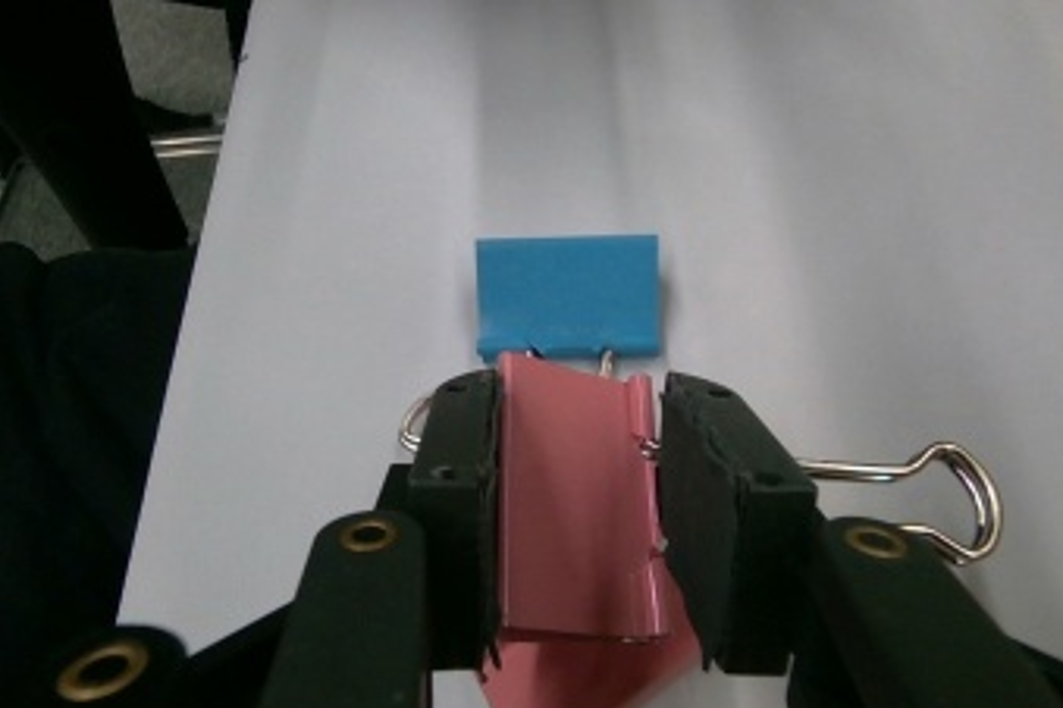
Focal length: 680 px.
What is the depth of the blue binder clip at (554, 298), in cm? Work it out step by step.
True size ≈ 4.1 cm
Edges: (477, 300), (658, 296)
Size in pixels = √((658 - 477)² + (300 - 296)²) = 181 px
Distance from the camera = focal length · true size / size in pixels = 680 · 4.1 / 181 = 15.4 cm
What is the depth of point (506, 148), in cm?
19.8
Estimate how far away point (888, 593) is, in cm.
6.0
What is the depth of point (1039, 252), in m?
0.166
